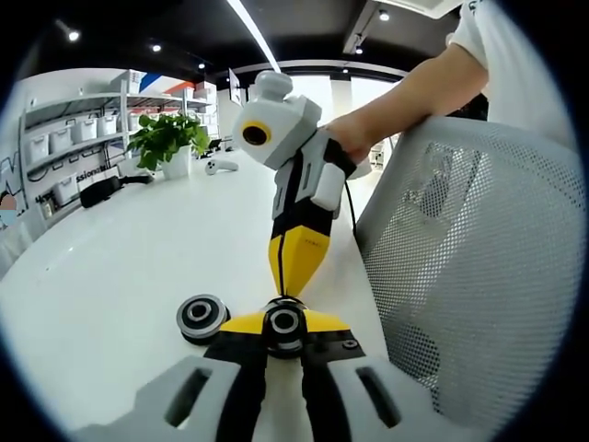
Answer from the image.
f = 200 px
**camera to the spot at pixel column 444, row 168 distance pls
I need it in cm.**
15.8 centimetres

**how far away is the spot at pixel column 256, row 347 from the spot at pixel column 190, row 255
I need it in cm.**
18.8 centimetres

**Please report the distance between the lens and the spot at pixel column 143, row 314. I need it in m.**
0.132 metres

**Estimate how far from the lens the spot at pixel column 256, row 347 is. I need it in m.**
0.072 metres

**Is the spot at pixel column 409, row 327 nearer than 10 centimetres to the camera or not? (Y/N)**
N

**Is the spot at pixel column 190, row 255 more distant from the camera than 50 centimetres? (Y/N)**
N

